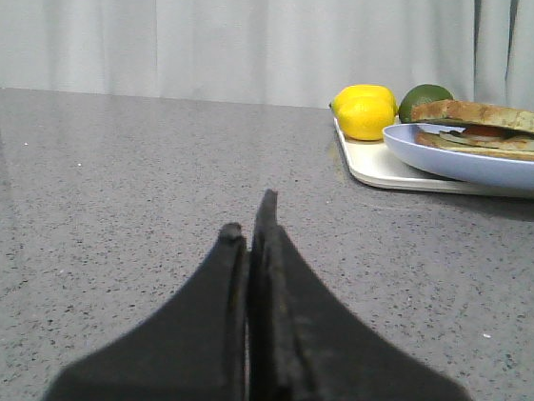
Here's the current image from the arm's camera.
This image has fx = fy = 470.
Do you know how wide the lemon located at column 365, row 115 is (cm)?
My estimate is 7.1 cm.
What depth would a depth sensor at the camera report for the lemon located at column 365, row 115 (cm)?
Looks like 57.3 cm.
